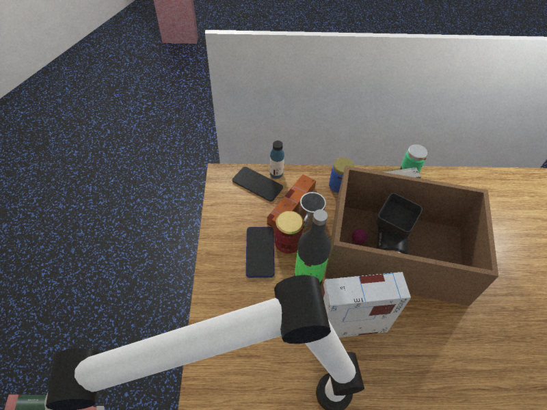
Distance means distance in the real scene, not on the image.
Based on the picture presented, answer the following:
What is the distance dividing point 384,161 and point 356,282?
1048mm

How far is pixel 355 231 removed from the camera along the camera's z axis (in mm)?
1179

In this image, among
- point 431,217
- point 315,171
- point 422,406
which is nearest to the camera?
point 422,406

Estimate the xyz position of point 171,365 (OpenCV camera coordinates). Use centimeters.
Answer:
(-13.1, 20.7, 54.0)

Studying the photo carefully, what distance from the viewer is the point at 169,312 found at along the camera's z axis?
202.5 cm

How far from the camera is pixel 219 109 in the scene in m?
1.598

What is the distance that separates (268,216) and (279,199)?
3.96 inches

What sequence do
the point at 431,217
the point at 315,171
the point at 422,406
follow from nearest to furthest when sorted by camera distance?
the point at 422,406
the point at 431,217
the point at 315,171

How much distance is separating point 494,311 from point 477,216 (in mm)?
248

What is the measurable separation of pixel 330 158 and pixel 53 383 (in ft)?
4.737

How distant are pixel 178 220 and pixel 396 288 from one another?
165.8cm

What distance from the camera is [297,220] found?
43.77 inches

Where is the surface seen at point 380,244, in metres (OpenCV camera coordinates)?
(0.288, 0.106, 1.127)

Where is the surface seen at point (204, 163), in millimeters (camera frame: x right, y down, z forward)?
(-431, -257, 2605)

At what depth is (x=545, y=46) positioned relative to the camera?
138.9 centimetres

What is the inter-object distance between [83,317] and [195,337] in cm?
172.0

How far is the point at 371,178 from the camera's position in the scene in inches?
45.41

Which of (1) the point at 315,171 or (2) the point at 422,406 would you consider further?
(1) the point at 315,171

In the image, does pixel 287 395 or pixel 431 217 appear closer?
pixel 287 395

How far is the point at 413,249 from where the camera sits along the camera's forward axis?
1.191 metres

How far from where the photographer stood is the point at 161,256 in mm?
2207

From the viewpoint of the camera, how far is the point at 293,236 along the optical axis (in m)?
1.101

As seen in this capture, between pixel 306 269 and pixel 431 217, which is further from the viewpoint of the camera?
pixel 431 217
